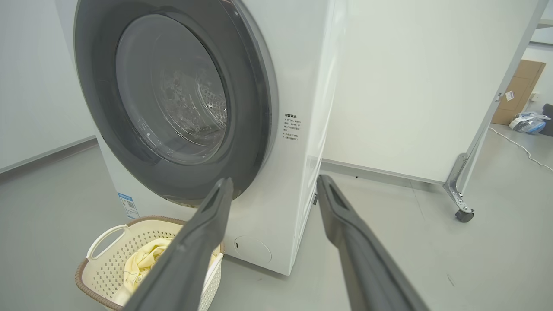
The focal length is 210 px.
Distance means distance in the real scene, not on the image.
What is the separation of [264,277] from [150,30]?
62.2cm

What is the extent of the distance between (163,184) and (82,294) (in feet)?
1.132

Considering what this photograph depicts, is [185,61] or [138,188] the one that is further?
[138,188]

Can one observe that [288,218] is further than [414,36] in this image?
No

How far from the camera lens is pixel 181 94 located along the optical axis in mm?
461

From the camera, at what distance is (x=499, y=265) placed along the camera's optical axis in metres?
0.634

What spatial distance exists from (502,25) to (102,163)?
5.541 feet

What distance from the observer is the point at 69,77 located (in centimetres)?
100.4

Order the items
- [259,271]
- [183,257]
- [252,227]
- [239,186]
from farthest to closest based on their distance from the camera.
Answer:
[259,271]
[252,227]
[239,186]
[183,257]

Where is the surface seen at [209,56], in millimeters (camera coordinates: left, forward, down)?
(115, 377, -170)

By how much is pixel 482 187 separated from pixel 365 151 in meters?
0.650

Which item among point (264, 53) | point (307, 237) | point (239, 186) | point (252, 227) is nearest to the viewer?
point (264, 53)

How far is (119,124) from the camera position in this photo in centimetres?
48.4

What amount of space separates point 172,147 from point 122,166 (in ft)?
0.623

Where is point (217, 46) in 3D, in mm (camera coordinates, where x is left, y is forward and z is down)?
(87, 325, -163)

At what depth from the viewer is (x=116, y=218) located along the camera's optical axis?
0.728 m

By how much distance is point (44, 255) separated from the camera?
58.2 cm

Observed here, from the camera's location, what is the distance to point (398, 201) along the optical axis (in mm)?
894

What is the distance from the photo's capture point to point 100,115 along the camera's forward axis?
477 mm

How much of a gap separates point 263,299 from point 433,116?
2.832 ft

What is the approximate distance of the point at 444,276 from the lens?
599mm

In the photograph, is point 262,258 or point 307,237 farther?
point 307,237

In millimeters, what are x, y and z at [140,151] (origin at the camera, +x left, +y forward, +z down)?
(311, 495, -5)
